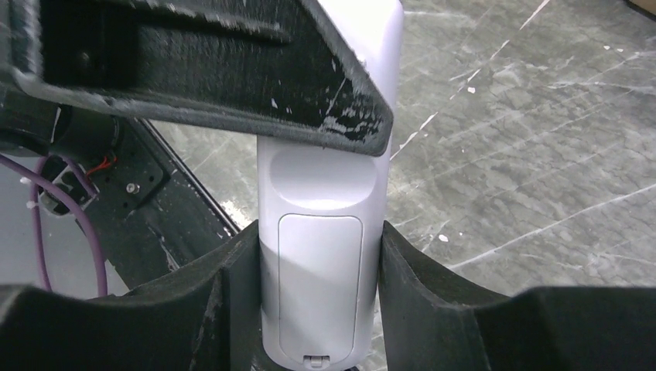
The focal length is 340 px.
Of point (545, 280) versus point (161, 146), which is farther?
point (161, 146)

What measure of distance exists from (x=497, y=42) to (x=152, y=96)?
1.098ft

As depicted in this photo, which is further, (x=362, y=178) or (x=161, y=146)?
(x=161, y=146)

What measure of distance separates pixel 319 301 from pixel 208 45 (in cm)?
8.6

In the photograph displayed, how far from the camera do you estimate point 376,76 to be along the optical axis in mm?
94

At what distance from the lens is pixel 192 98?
0.259ft

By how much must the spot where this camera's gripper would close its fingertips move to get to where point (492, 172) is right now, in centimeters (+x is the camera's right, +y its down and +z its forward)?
(14.7, -2.9, 14.9)

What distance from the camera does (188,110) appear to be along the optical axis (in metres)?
0.078

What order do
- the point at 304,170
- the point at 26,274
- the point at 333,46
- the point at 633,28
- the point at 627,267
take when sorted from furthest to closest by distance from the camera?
1. the point at 26,274
2. the point at 633,28
3. the point at 627,267
4. the point at 304,170
5. the point at 333,46

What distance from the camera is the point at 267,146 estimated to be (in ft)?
0.336

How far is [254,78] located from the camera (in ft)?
0.256

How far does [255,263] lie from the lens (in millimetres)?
113

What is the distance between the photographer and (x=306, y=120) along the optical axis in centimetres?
8.2

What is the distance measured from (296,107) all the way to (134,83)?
37 mm

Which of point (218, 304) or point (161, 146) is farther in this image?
point (161, 146)

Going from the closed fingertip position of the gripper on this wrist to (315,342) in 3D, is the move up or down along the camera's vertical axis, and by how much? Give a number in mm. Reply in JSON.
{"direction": "down", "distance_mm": 38}

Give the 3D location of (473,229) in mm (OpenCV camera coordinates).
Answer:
(122, 40, 292)

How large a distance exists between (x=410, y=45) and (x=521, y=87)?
11.2 centimetres

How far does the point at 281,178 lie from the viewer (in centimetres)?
10.5

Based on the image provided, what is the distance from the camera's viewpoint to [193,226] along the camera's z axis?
34.4 cm

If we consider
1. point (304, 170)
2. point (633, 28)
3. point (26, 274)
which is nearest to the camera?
point (304, 170)

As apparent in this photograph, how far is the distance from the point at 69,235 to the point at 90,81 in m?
0.389

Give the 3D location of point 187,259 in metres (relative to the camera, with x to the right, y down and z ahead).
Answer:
(-0.148, 0.076, 0.337)

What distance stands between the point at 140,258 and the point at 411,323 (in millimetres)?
353

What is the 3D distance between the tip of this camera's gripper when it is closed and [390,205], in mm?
171

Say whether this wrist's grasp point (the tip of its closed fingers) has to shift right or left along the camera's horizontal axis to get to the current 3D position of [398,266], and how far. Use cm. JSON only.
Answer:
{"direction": "right", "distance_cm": 2.3}

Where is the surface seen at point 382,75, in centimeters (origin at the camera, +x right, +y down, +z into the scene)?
(1.4, -3.1, 9.4)
